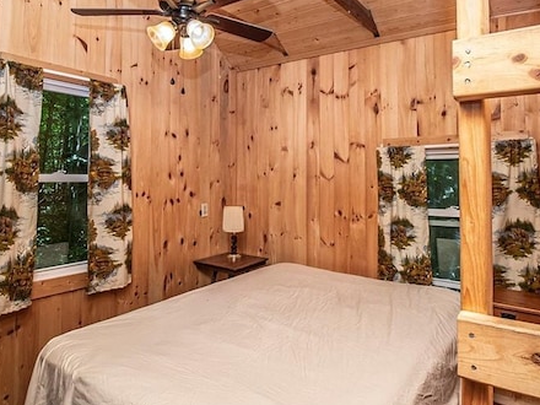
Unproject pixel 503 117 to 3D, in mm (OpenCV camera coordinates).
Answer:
(1620, -592, 2482)

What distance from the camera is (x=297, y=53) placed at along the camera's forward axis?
3364 mm

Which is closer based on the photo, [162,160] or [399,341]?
[399,341]

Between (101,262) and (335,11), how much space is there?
8.35 feet

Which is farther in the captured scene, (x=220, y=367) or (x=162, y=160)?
(x=162, y=160)

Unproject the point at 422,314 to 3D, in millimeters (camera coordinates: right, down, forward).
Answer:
(867, 632, 2093)

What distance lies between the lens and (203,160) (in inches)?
141

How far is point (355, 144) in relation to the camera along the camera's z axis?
3.15m

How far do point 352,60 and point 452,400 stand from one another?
2568 mm

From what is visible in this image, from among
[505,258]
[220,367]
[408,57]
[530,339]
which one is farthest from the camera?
[408,57]

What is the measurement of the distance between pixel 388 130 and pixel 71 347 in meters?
2.53

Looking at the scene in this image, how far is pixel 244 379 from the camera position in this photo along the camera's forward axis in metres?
1.46

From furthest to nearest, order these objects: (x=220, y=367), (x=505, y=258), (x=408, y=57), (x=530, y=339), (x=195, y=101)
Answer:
(x=195, y=101) → (x=408, y=57) → (x=505, y=258) → (x=220, y=367) → (x=530, y=339)

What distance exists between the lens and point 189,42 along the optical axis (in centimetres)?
182

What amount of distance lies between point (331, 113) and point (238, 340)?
2152mm

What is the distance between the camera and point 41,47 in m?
2.40

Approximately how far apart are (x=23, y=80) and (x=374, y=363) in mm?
2461

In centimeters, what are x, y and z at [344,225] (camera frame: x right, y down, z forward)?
(65, 19, 322)

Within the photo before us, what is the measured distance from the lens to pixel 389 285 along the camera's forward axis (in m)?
2.66

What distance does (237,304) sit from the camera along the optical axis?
231 centimetres

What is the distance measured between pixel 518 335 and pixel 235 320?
1.59 meters

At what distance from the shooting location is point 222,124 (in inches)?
149

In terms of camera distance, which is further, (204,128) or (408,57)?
(204,128)
